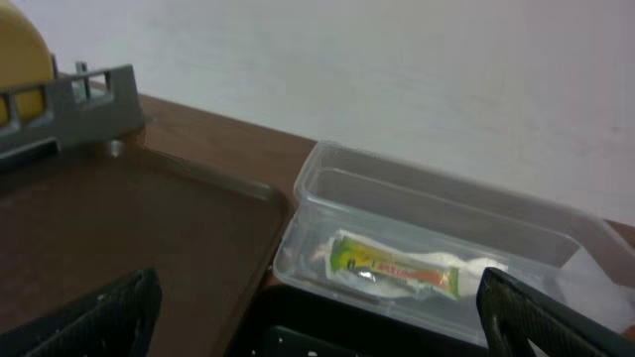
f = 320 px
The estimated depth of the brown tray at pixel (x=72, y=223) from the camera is 32.1 centimetres.
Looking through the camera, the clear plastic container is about 34.4 centimetres away.
